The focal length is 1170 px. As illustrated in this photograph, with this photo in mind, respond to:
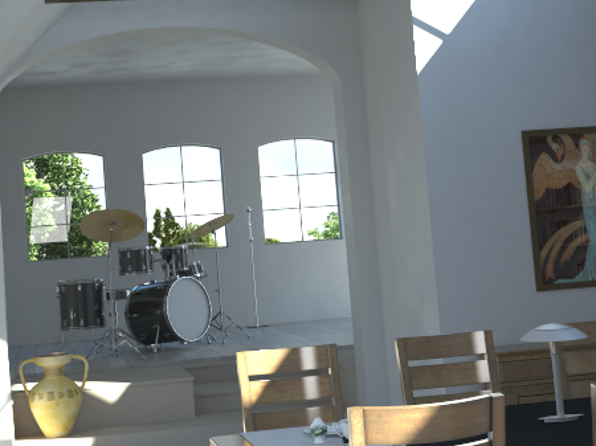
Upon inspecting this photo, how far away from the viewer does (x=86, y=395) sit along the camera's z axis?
29.7ft

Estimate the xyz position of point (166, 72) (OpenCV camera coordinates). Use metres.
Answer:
(-1.47, -1.69, 13.01)

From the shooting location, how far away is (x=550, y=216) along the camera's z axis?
7770mm

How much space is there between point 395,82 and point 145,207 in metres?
6.11

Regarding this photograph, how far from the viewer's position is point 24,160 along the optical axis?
1343 cm

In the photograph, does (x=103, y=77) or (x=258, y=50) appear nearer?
(x=258, y=50)

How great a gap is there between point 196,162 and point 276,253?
1.43 meters

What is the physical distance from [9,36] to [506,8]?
10.6ft

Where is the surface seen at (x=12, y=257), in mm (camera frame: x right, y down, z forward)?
(-3255, 395, 13281)

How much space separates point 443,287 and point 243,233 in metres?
6.45

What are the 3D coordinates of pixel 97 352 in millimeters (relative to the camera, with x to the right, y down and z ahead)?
(-1983, 1279, 11606)

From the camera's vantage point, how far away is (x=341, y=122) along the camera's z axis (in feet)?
29.2

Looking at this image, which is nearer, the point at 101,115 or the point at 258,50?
the point at 258,50

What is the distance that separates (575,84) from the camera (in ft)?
25.7

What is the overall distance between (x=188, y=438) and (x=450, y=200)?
8.99 ft

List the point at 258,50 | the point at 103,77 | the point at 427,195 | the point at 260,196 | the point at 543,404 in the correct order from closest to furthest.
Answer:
the point at 543,404 < the point at 427,195 < the point at 258,50 < the point at 103,77 < the point at 260,196

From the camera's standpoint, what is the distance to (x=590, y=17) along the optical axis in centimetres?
788

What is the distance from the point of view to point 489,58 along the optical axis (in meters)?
7.72

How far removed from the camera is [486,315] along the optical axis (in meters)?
7.66

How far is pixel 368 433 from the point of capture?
3.42 metres

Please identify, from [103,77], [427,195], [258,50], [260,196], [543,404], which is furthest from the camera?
[260,196]

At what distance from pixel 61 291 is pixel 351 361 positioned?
10.5ft

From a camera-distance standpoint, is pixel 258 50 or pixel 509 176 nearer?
pixel 509 176
